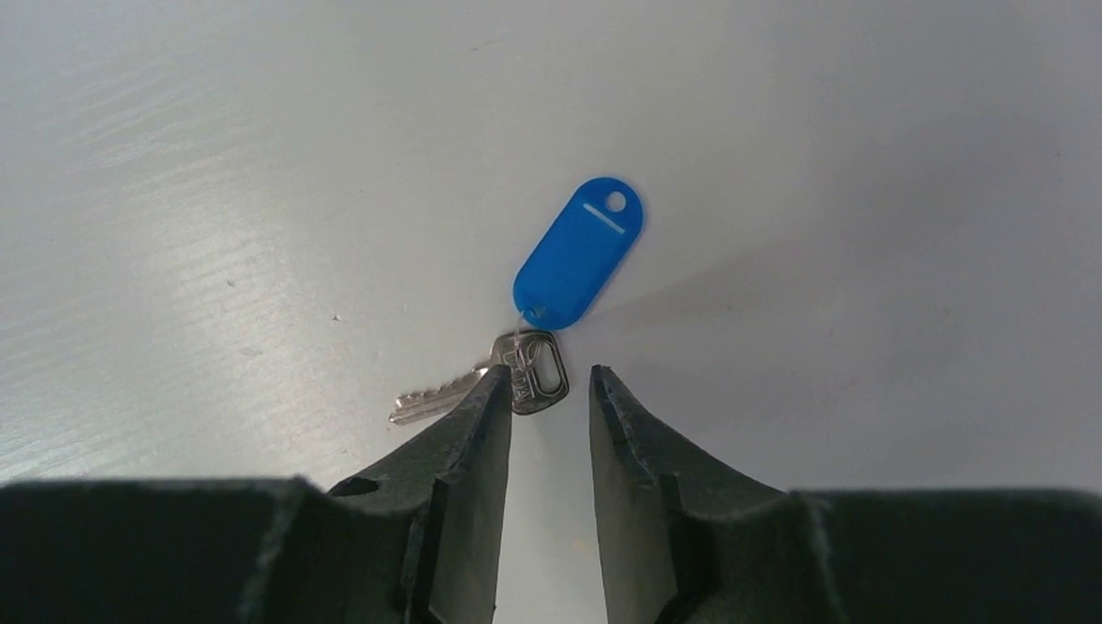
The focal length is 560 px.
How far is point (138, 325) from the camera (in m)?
0.160
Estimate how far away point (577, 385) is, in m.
0.168
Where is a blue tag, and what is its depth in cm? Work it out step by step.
Pixel: (580, 252)
Opposite edges: (529, 323), (626, 186)
Size in pixels = sqrt((626 - 529)^2 + (323 - 186)^2) = 168 px
Physical size ≈ 4.9 cm
Depth = focal length * physical size / size in pixels = 560 * 4.9 / 168 = 16.3 cm
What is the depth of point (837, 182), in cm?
16.9
